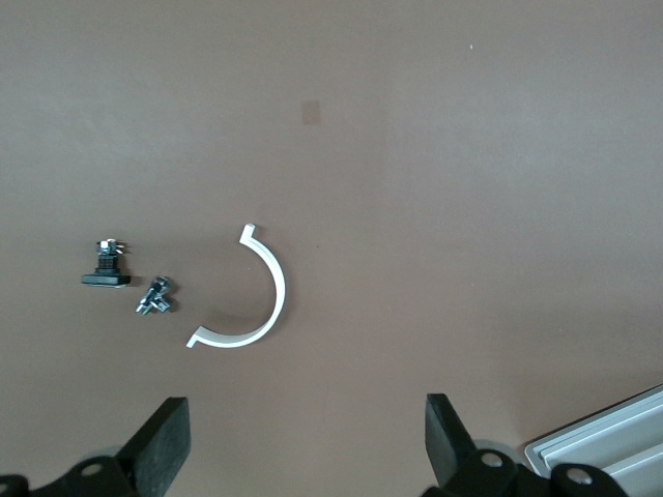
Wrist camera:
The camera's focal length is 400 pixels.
Give the depth of point (x=642, y=412) relative to the camera. No need to be exact.
54 centimetres

Does point (x=338, y=55) lie beyond 20 centimetres of the camera?
yes

Between point (x=361, y=450) and point (x=633, y=92), what's closest to the camera?
point (x=633, y=92)

